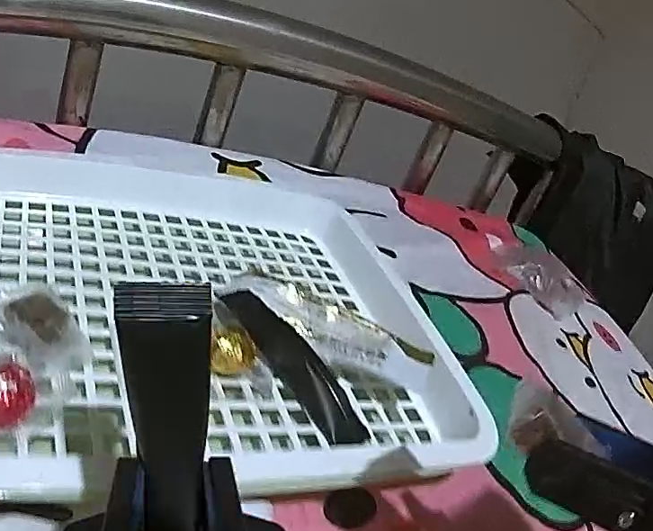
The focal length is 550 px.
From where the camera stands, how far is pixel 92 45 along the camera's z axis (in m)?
0.423

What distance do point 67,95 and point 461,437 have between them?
41.8cm

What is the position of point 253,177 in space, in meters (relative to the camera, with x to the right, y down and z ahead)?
(-0.066, -0.082, 0.512)

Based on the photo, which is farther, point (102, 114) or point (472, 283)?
point (102, 114)

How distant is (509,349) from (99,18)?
1.439 feet

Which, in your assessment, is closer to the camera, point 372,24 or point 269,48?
point 269,48

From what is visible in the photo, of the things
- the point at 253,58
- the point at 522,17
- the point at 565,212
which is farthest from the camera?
the point at 522,17

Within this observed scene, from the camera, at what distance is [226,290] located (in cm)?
32.5

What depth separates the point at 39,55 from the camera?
1.259 metres

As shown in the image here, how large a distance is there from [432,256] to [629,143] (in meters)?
2.004

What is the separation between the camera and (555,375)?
46.2 centimetres

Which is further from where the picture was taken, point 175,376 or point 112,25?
point 112,25

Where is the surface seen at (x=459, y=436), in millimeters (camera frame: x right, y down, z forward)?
(78, 92, 296)

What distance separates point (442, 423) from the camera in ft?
1.016

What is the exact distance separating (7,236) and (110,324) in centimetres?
9.2

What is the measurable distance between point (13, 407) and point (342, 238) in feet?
0.942

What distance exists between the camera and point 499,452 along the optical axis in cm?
33.8

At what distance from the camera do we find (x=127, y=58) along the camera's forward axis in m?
1.367

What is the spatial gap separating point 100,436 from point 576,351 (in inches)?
18.86

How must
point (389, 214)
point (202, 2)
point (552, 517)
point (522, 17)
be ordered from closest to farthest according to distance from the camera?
point (552, 517), point (202, 2), point (389, 214), point (522, 17)

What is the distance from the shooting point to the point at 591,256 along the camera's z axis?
848 mm

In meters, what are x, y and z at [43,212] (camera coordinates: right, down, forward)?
(-0.176, -0.037, 0.316)

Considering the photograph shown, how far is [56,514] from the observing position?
0.178m
